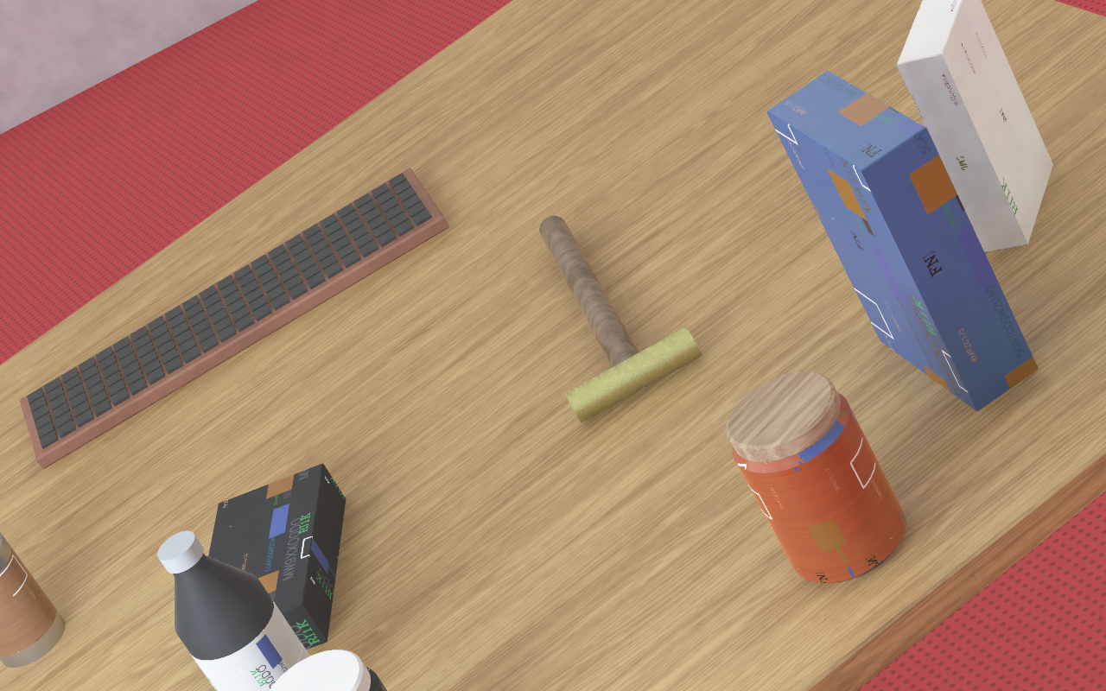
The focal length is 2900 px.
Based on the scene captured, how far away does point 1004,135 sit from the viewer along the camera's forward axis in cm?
221.7

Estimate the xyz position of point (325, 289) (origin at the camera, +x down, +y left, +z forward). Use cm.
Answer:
(-5.1, 20.9, 266.4)

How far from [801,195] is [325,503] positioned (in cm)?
47.7

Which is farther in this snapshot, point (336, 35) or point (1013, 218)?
point (336, 35)

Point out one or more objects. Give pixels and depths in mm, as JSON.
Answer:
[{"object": "box", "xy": [976, 119], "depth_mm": 2173}, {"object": "bottle", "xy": [227, 619], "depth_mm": 2039}]

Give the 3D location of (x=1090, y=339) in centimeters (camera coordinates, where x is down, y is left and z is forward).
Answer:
(-0.4, -38.7, 209.1)

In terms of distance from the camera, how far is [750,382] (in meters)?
2.247

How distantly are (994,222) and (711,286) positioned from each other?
0.269m

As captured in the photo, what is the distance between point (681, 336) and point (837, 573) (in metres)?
0.361

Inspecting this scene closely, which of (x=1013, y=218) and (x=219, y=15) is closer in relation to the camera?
(x=1013, y=218)

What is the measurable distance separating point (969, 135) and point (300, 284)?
75.2 cm

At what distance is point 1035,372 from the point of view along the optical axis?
6.856 ft

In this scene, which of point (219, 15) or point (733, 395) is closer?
point (733, 395)

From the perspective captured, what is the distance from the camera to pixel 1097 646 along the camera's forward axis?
3198 millimetres

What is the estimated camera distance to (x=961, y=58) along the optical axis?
2.166 meters

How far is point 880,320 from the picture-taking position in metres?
2.174

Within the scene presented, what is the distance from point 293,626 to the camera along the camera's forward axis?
2.218m

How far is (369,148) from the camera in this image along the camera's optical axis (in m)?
2.888
